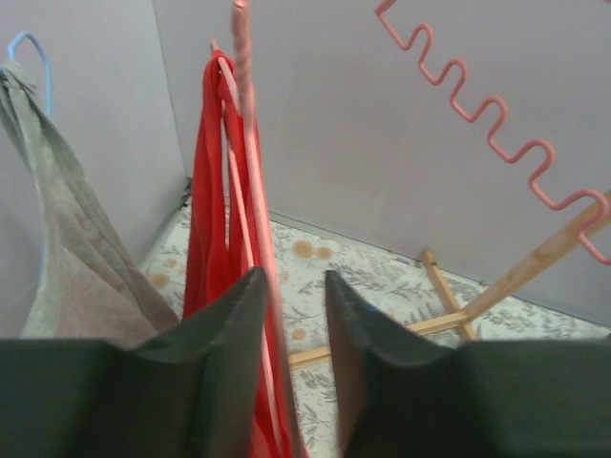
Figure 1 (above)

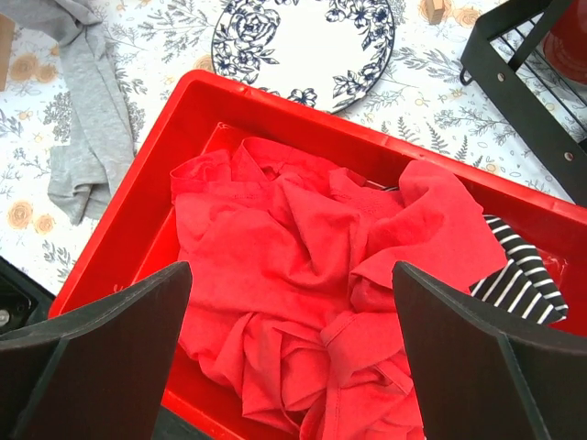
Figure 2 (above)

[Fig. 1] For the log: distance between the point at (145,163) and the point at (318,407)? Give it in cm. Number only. 46.7
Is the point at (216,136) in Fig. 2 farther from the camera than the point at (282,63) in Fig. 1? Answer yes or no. No
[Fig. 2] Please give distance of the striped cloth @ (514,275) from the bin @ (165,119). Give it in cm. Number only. 33.5
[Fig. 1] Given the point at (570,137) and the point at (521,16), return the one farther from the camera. point at (570,137)
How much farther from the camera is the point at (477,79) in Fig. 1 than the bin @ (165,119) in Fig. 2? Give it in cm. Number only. 9.0
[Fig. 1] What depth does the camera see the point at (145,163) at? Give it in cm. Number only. 61.2
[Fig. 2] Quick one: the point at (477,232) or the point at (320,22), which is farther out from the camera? point at (320,22)
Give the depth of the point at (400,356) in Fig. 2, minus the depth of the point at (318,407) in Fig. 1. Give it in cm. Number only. -29.6
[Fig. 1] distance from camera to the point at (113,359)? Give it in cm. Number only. 3.4
